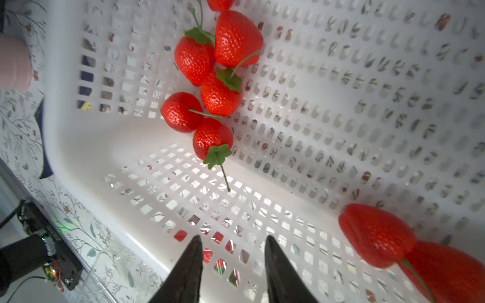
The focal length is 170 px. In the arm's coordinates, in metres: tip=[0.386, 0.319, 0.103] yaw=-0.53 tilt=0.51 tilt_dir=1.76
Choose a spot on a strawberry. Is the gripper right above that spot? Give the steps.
Strawberry: at (381, 238)
Going straight down, the gripper lands at: (262, 198)
Offset right in the image ~ 0.088 m
Offset up in the image ~ -0.011 m
Image right, in the arm's axes = (cos(yaw), sin(yaw)) = (cos(-0.53), sin(-0.53)) = (0.863, -0.506)
Image up, in the arm's axes = (-sin(yaw), cos(yaw)) = (0.506, 0.863)
Move = offset right * image right + offset up * image up = 0.088 * (0.863, -0.506) + (-0.011) * (0.506, 0.863) = (0.070, -0.054) m
Target = tip + move = (0.386, 0.319) + (0.070, -0.054) = (0.456, 0.265) m
Distance to move = sqrt(0.070**2 + (-0.054)**2) = 0.088 m
Lined up (within 0.02 m)? 0.088 >= 0.02, so no
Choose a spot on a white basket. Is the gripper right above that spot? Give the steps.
White basket: at (357, 122)
Going straight down, the gripper lands at: (262, 198)
Offset right in the image ~ 0.077 m
Offset up in the image ~ 0.067 m
Image right, in the arm's axes = (cos(yaw), sin(yaw)) = (cos(-0.53), sin(-0.53)) = (0.863, -0.506)
Image up, in the arm's axes = (-sin(yaw), cos(yaw)) = (0.506, 0.863)
Move = offset right * image right + offset up * image up = 0.077 * (0.863, -0.506) + 0.067 * (0.506, 0.863) = (0.100, 0.019) m
Target = tip + move = (0.386, 0.319) + (0.100, 0.019) = (0.486, 0.338) m
Distance to move = sqrt(0.100**2 + 0.019**2) = 0.102 m
Lined up (within 0.02 m)? 0.102 >= 0.02, so no
